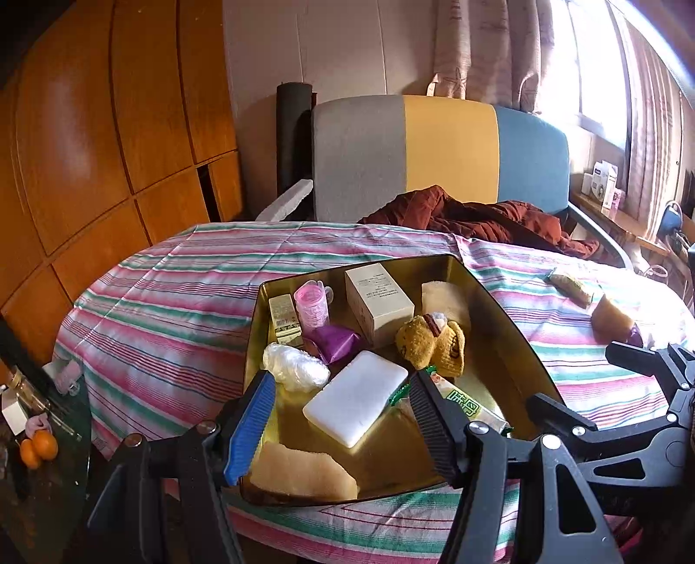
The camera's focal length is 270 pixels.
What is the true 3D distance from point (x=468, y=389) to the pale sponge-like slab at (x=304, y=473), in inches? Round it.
about 8 in
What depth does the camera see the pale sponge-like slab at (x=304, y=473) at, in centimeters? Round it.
about 15 cm
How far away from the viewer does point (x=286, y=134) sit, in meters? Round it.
about 1.00 m
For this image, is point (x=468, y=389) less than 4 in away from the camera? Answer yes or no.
no
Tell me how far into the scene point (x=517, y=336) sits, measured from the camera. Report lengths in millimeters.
about 237 mm
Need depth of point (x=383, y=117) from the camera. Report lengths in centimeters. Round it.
about 85 cm
